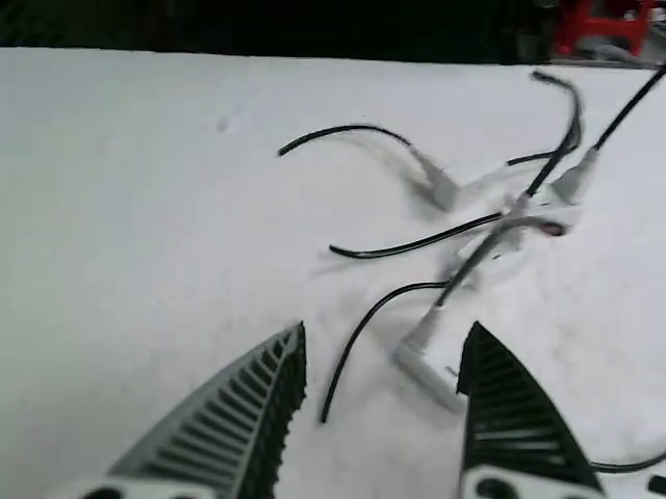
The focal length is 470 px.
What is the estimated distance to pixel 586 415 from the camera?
9.14 inches

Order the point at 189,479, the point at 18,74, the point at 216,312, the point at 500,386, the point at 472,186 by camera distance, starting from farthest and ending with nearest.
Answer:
the point at 18,74 > the point at 472,186 > the point at 216,312 > the point at 500,386 > the point at 189,479

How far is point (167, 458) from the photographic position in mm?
81

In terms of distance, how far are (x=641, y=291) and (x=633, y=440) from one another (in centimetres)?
8.5

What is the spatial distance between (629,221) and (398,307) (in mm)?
158

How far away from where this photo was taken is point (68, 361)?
250 mm

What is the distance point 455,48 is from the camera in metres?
0.388

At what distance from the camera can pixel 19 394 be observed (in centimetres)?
24.0

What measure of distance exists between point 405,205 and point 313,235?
6.3 centimetres

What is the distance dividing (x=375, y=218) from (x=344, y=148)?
6.0 centimetres

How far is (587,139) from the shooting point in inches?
13.02

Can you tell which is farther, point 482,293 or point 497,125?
point 497,125

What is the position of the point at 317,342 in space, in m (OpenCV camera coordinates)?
(-0.003, 0.053, 0.253)

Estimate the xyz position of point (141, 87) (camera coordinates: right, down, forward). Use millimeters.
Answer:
(-136, -117, 354)

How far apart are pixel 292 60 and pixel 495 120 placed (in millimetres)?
160

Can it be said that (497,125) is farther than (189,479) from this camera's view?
Yes

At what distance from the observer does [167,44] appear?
1.331ft

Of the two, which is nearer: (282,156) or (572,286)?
(572,286)

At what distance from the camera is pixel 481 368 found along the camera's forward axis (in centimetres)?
10.7

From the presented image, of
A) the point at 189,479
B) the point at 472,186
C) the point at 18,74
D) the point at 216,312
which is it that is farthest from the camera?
the point at 18,74

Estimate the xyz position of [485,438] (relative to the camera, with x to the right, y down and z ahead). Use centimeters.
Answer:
(3.0, 3.6, 8.8)

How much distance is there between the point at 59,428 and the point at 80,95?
0.239 metres

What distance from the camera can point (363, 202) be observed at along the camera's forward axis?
0.303m
